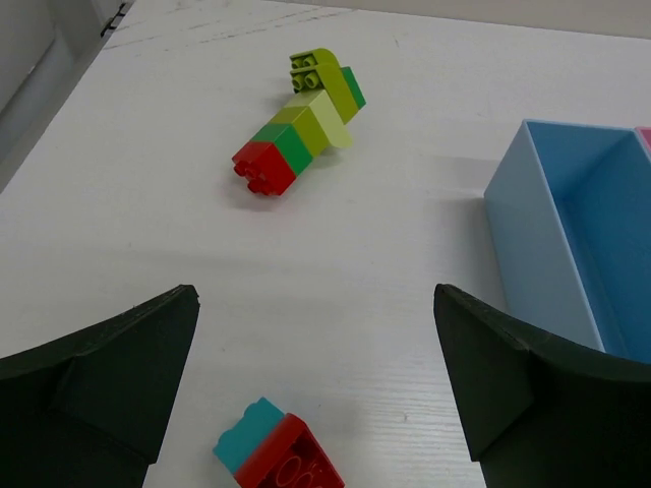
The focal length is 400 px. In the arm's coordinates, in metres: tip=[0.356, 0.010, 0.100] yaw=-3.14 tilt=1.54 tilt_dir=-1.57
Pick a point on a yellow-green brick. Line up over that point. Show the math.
Yellow-green brick: pixel (301, 117)
Spot straight below the gripper: (308, 375)
Error right in the picture ≈ -0.011 m
Error up in the picture ≈ 0.161 m
Picture right, in the arm's axes = (cos(yaw), sin(yaw)) = (cos(-3.14), sin(-3.14)) = (-1.000, -0.002)
Picture up, in the arm's axes = (-sin(yaw), cos(yaw)) = (0.002, -1.000)
Move = error right · picture right + error up · picture up = -0.011 · (-1.000, -0.002) + 0.161 · (0.002, -1.000) = (0.011, -0.161) m
New position = tip + move = (0.356, 0.010) + (0.011, -0.161) = (0.367, -0.151) m
Distance to move = √(0.011² + (-0.161)²) = 0.161 m
Lined up before moving (within 0.02 m)? 0.161 ≥ 0.02, so no
